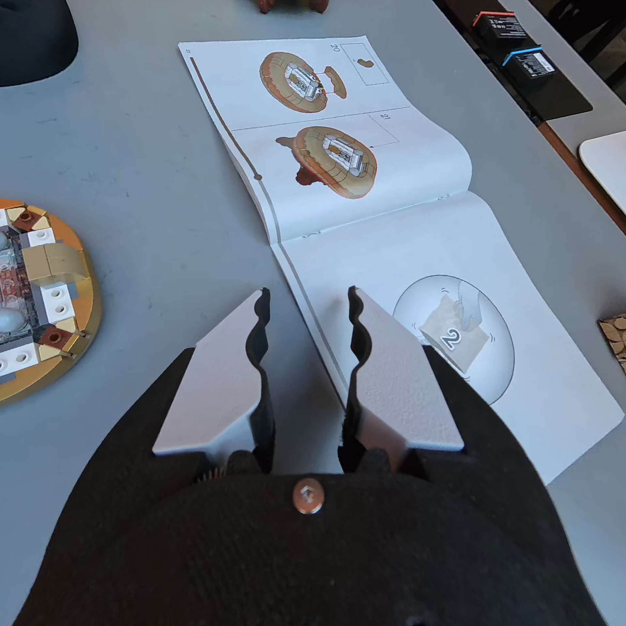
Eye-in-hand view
Of the surface at (521, 238) and the surface at (446, 458), is the latter farther from the camera?
No
What's the 3D distance the surface at (553, 150) to the surface at (34, 343)? (Unit: millimetres)
427
I wonder if the surface at (235, 428) is further away from the camera than the surface at (595, 159).
No
Tell me the distance from the viewpoint to the surface at (34, 343). (Unit: millimetres)
112
Find the distance between the surface at (553, 150) and the camera. (Unit: millimetres)
263
